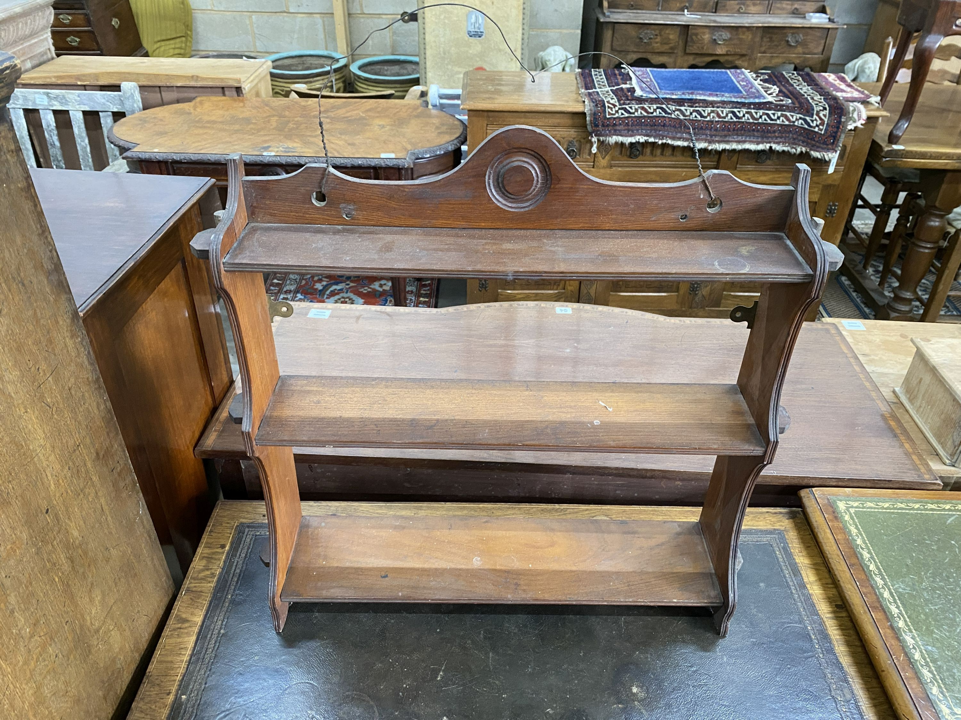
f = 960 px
Which is further into the scene, the top shelf at <517, 252> or the bottom shelf at <500, 562>?
The farther one is the bottom shelf.
I'd like to know the width of the carved roundel ornament.
That'd be about 75 mm.
Distance of the carved roundel ornament from the lens?
The depth is 1078 mm.
Guess how far the middle shelf at <510, 414> is from the lens.
That's 1198 mm.
Before I go further, how long is the middle shelf at <510, 414>?
605 mm.
